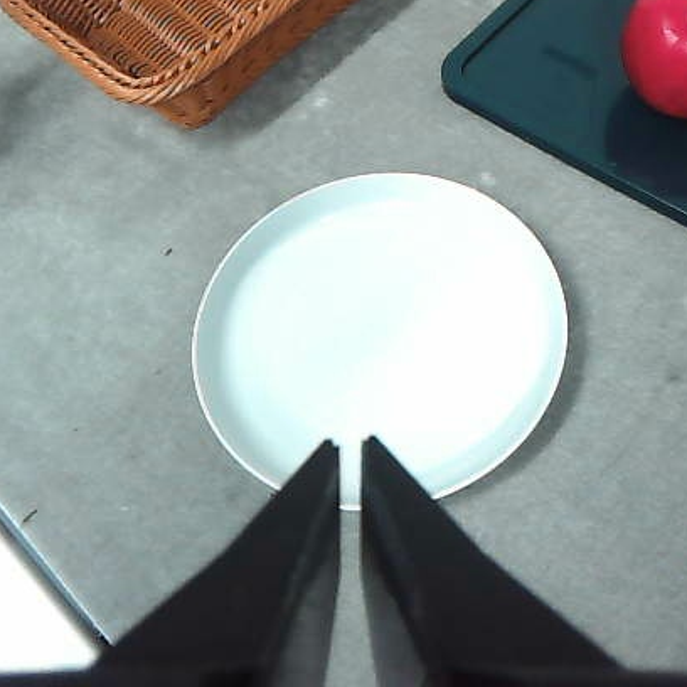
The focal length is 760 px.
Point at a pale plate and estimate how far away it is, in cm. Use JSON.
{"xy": [391, 307], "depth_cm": 39.4}
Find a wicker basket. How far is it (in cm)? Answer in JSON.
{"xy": [174, 39], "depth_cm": 52.8}
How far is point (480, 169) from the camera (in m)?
0.433
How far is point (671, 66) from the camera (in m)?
0.380
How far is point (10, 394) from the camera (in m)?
0.414
